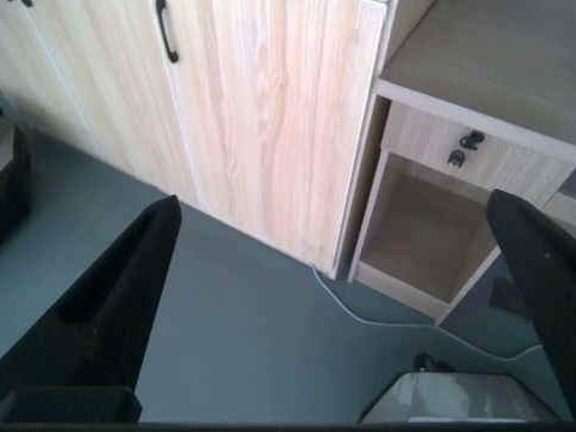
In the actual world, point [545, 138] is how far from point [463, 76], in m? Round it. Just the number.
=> 0.16
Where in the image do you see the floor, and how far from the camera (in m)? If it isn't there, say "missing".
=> [270, 336], 1.07 m
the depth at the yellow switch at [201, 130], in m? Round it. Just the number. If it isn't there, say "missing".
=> missing
